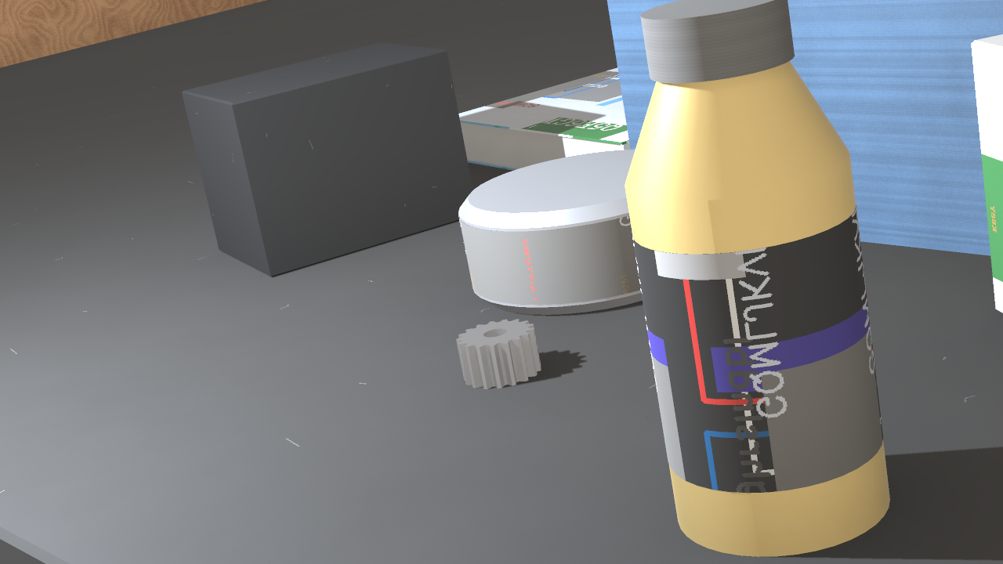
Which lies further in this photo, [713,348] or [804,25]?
[804,25]

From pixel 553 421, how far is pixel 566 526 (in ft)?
0.22

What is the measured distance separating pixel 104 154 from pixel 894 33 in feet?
1.98

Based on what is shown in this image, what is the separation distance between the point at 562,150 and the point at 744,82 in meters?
0.38

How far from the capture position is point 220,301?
1.999ft

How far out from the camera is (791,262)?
0.32 m

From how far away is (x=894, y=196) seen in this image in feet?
1.71

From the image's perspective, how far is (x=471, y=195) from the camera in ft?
1.80

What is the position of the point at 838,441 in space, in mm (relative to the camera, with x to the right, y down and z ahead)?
(70, 33, 332)

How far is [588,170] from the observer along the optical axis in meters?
0.56

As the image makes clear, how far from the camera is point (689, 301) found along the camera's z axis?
326mm

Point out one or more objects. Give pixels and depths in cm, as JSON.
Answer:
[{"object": "bottle", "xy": [753, 288], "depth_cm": 32.0}, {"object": "can", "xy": [553, 236], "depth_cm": 50.8}]

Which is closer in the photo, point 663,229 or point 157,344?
point 663,229

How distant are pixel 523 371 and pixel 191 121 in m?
0.26

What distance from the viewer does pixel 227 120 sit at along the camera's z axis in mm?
620

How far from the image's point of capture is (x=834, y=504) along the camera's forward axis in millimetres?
335

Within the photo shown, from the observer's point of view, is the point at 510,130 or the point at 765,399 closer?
the point at 765,399

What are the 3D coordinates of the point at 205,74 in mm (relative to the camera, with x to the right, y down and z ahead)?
(-235, -165, 1265)
